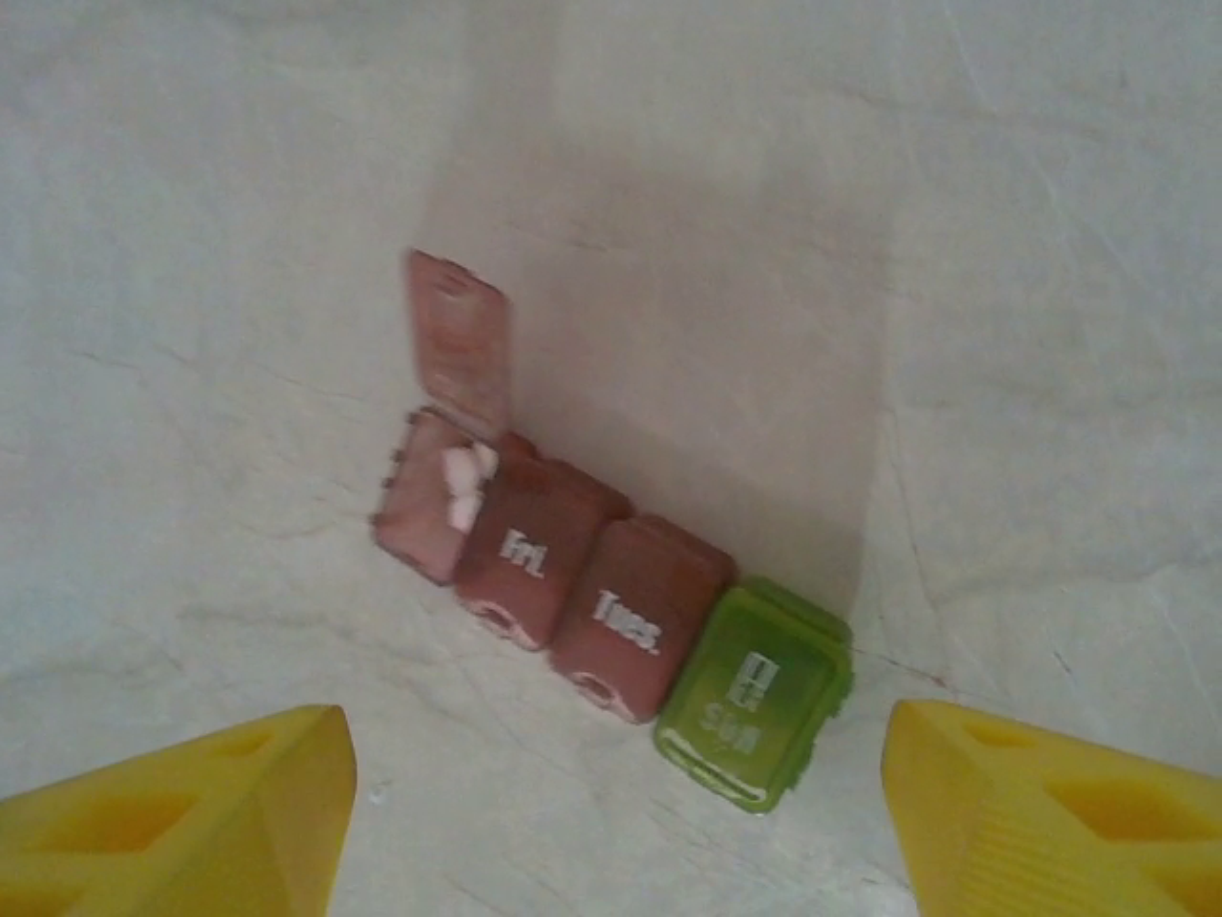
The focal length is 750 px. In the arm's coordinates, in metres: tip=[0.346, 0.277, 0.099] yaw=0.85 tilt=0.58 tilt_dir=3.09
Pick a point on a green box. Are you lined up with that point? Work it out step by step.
Green box: pixel (755, 698)
Spot straight below the gripper: (728, 632)
Gap right in the image ≈ 0.006 m
Gap up in the image ≈ -0.012 m
Image right, in the arm's axes = (cos(yaw), sin(yaw)) = (cos(0.85), sin(0.85)) = (0.660, 0.751)
Image up, in the arm's axes = (-sin(yaw), cos(yaw)) = (-0.751, 0.660)
Move = gap right × image right + gap up × image up = 0.006 × (0.660, 0.751) + (-0.012) × (-0.751, 0.660) = (0.013, -0.003) m
Target = tip + move = (0.346, 0.277) + (0.013, -0.003) = (0.359, 0.274) m
Distance to move = √(0.013² + (-0.003)²) = 0.013 m
Lined up (within 0.02 m)? 0.013 < 0.02, so yes
